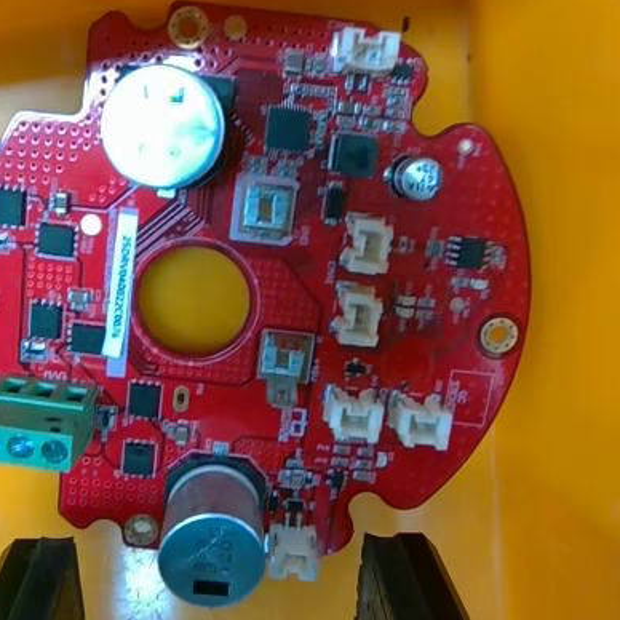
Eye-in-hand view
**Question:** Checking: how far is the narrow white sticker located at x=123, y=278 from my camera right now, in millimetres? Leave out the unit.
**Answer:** 101

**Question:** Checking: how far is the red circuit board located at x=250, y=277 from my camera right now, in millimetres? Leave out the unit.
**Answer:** 101

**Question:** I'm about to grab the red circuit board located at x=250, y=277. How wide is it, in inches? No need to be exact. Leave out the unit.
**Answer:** 3

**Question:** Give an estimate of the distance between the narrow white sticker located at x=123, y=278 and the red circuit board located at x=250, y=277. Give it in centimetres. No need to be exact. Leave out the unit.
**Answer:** 2

